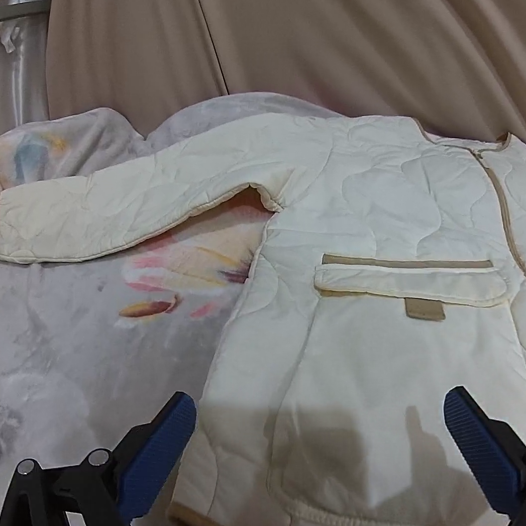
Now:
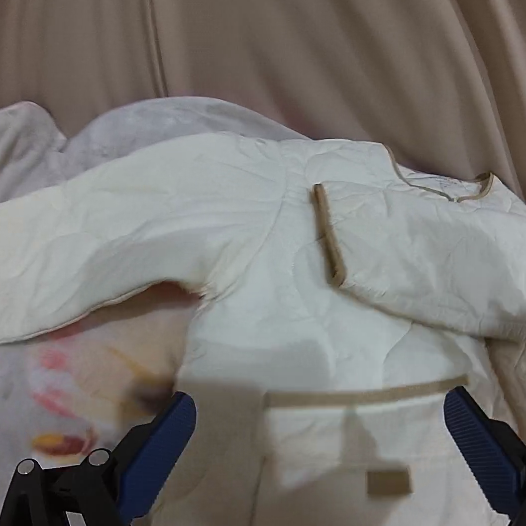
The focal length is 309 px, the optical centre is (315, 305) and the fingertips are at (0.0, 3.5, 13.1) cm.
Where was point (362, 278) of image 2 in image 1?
[396, 192]
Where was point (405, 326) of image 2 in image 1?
[435, 226]
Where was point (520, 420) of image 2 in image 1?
out of view
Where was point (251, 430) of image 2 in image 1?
[309, 275]
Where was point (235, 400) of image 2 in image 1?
[297, 259]
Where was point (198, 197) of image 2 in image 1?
[267, 153]
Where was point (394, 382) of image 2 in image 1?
[426, 258]
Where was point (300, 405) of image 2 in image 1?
[350, 263]
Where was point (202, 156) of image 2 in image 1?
[267, 127]
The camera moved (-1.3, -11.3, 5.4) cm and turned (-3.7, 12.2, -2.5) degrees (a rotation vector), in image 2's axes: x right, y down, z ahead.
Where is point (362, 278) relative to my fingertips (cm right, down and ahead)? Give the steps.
In image 1: (396, 192)
Lens distortion: too large to triangulate
Depth by eye ≈ 25.0 cm
Right of the camera = (x - centre x) × depth / focal length = (362 - 315) × 25.0 / 309 = 3.8 cm
Down from the camera = (y - centre y) × depth / focal length = (278 - 305) × 25.0 / 309 = -2.2 cm
Offset = (right, down, depth) - fingertips = (3.8, -2.2, 25.0) - (0.0, 3.5, 13.1) = (3.8, -5.7, 11.9) cm
Would the fingertips close on that exact spot? no
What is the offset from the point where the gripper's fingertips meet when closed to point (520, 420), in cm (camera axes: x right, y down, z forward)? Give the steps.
In image 1: out of view, so can't triangulate
Depth by eye ≈ 20.6 cm
Right of the camera ≈ 17.5 cm
Down from the camera ≈ 9.7 cm
Offset = (right, down, depth) - fingertips = (17.5, 9.7, 20.6) - (0.0, 3.5, 13.1) = (17.5, 6.2, 7.5) cm
Would the fingertips close on that exact spot? no
